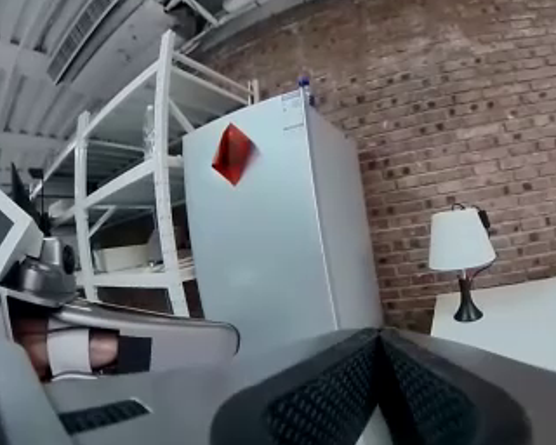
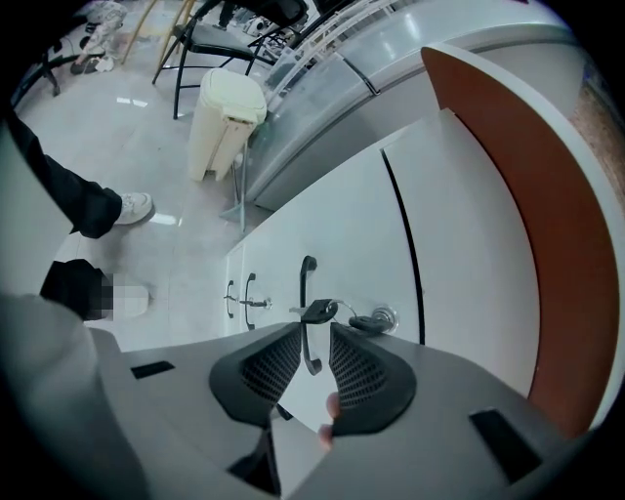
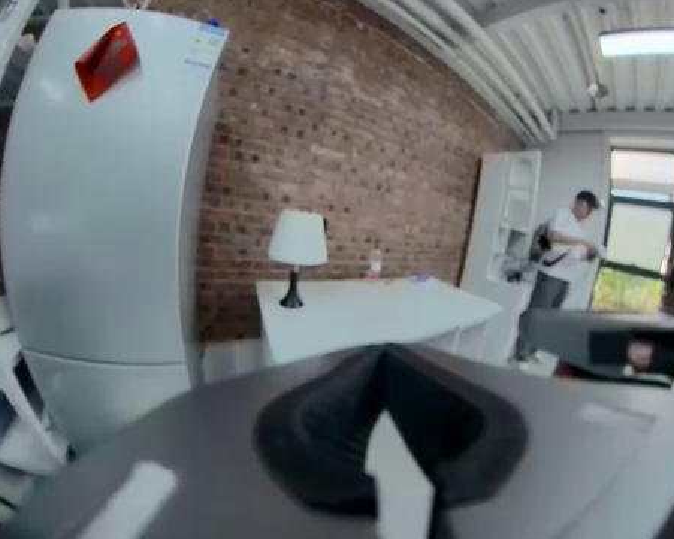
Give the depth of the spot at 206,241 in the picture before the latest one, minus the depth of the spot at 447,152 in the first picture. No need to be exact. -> -39 centimeters
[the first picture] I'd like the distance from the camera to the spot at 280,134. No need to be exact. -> ~74 centimeters
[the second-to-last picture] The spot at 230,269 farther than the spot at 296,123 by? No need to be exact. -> ~13 centimeters
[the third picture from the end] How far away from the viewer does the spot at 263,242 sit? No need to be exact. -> ~79 centimeters
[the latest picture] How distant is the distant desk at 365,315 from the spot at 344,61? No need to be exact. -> ~136 centimeters
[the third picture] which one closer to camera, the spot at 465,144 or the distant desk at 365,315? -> The distant desk at 365,315
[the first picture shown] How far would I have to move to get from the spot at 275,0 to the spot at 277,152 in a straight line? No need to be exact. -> ~138 centimeters
